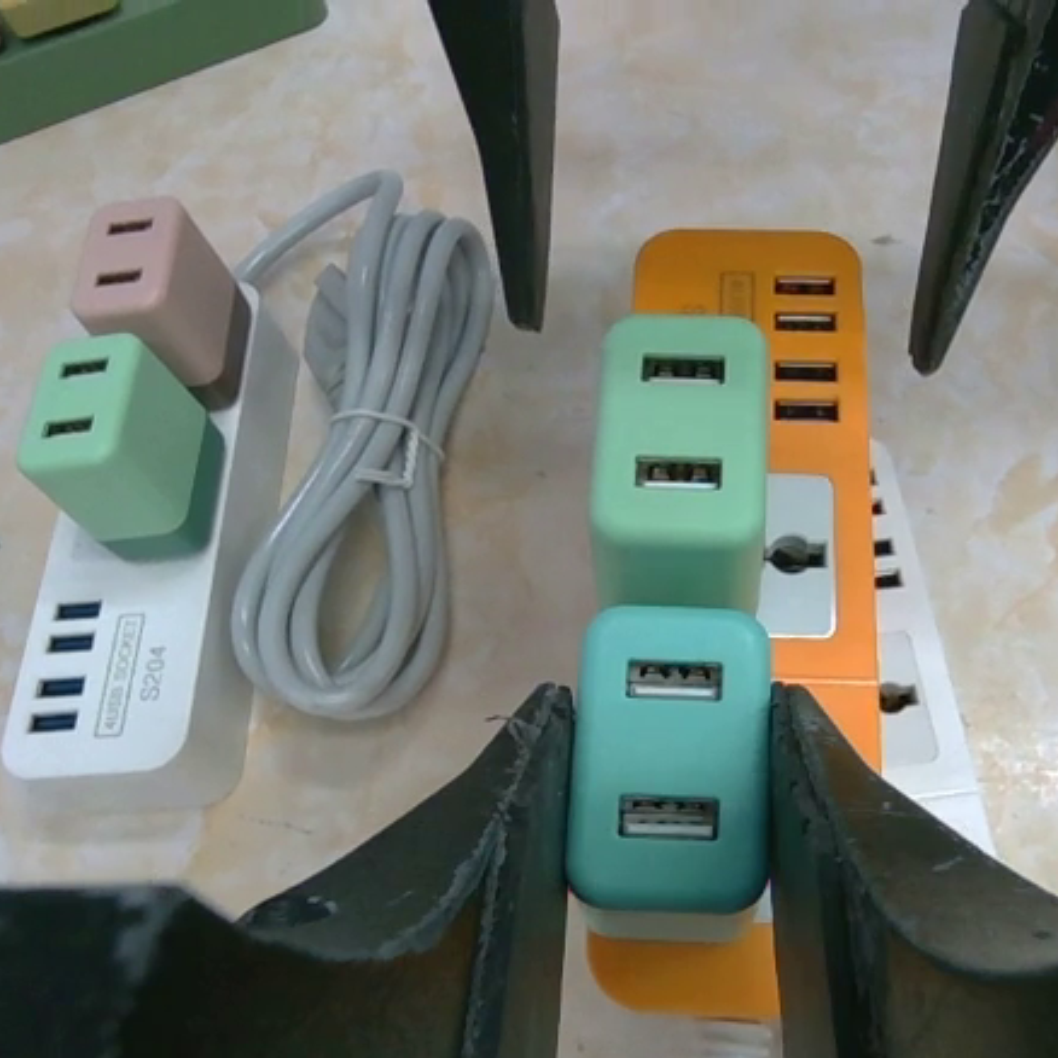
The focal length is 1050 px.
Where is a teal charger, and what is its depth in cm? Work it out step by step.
Position in the image: (672, 687)
Opposite edges: (667, 914), (671, 608)
Apparent size = sqrt((671 - 667)^2 + (914 - 608)^2) = 306 px
True size: about 3.9 cm
Depth = focal length * true size / apparent size = 1050 * 3.9 / 306 = 13.4 cm
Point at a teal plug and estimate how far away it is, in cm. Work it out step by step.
Position in the image: (679, 464)
Opposite edges: (594, 460), (763, 465)
Apparent size = sqrt((763 - 594)^2 + (465 - 460)^2) = 169 px
True size: about 2.4 cm
Depth = focal length * true size / apparent size = 1050 * 2.4 / 169 = 14.9 cm
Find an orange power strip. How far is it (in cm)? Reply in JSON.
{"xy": [764, 276], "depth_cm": 21.6}
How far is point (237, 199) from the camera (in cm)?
38.6
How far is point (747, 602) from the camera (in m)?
0.156
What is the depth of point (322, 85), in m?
0.413
